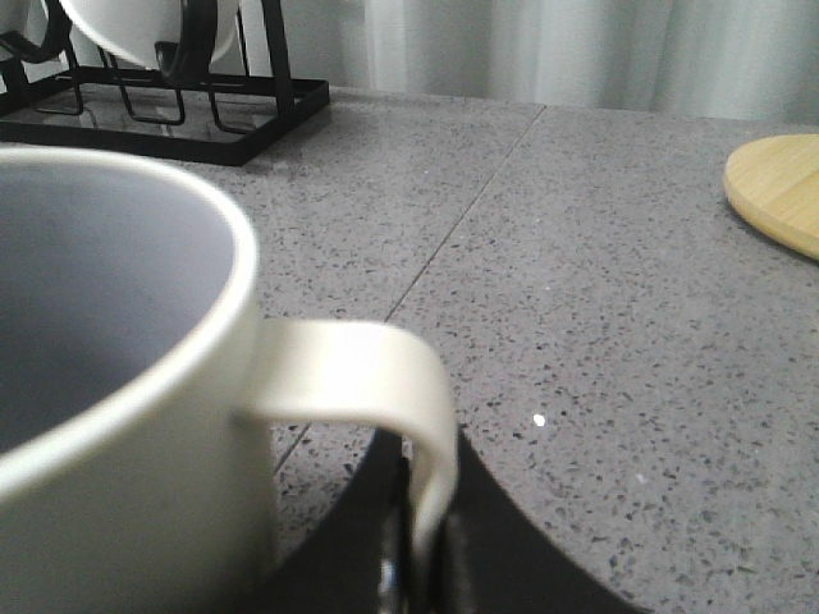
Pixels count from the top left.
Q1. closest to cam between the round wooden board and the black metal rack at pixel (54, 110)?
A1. The round wooden board.

